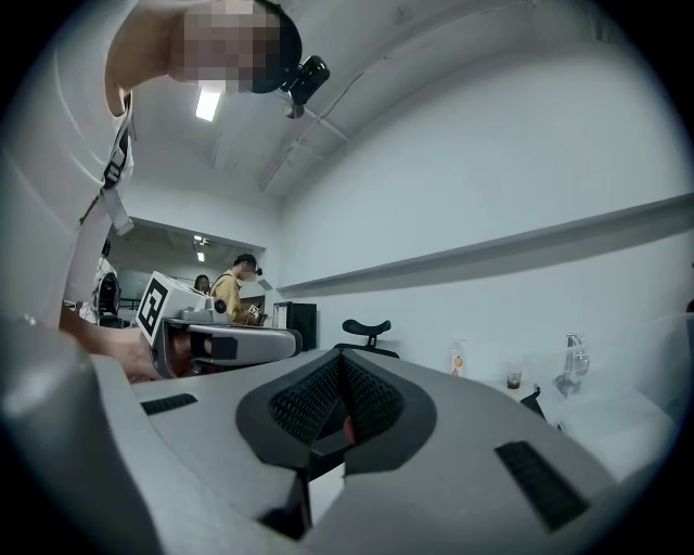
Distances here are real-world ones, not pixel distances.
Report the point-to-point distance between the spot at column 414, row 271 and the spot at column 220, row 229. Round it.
That's roughly 100 inches.
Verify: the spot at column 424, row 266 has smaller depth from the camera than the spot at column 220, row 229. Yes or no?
yes
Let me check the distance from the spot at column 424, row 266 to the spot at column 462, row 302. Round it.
I'd say 13 inches.
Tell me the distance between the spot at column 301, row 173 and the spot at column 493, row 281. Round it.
Just about 102 inches.
